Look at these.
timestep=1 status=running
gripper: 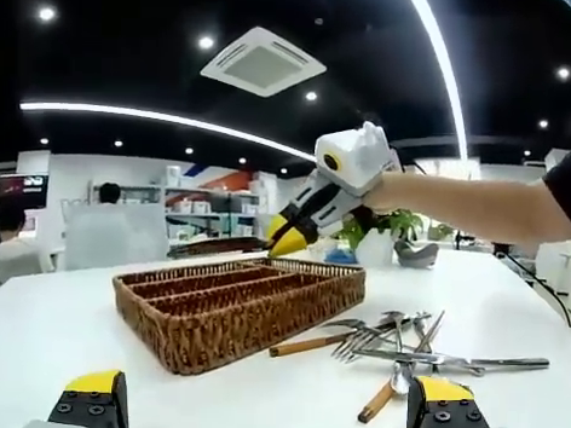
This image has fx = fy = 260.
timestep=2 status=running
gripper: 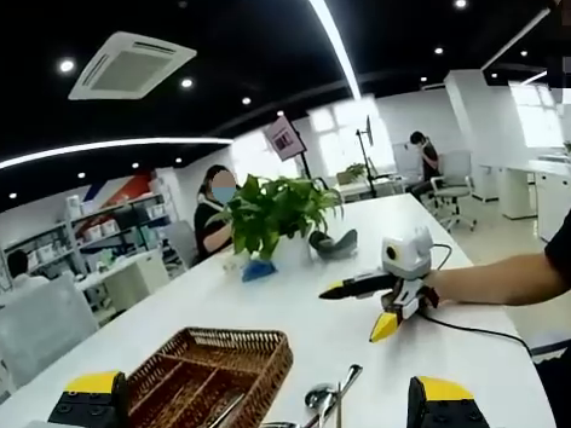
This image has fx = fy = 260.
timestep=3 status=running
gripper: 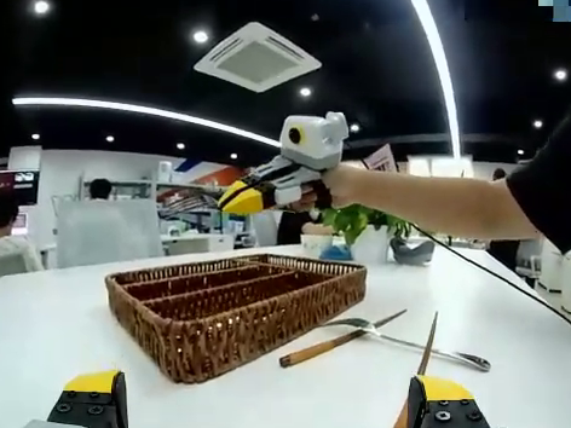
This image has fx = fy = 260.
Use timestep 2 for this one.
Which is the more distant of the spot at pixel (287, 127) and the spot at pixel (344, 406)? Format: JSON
{"estimate": "spot at pixel (287, 127)"}
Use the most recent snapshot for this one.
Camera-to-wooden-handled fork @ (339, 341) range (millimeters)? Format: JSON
{"estimate_mm": 230}
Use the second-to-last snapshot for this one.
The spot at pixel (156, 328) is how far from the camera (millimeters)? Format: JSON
{"estimate_mm": 612}
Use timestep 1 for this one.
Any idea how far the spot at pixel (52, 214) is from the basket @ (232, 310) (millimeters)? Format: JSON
{"estimate_mm": 4529}
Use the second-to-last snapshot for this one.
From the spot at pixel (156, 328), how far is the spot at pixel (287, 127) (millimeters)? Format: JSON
{"estimate_mm": 1746}
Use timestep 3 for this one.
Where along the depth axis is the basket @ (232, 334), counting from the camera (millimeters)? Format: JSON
{"estimate_mm": 183}
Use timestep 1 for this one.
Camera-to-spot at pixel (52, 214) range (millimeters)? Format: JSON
{"estimate_mm": 2841}
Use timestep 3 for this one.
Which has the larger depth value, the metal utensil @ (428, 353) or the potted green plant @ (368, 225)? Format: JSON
{"estimate": "potted green plant"}
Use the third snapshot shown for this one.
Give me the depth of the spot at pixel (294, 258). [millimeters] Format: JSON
{"estimate_mm": 510}
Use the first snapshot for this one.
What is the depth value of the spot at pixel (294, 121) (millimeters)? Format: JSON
{"estimate_mm": 3854}
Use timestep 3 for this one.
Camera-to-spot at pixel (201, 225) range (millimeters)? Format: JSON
{"estimate_mm": 4029}
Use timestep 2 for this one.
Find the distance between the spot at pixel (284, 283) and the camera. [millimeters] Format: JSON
{"estimate_mm": 720}
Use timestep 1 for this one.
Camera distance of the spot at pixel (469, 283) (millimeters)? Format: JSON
{"estimate_mm": 491}
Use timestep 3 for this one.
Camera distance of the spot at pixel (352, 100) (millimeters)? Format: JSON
{"estimate_mm": 3259}
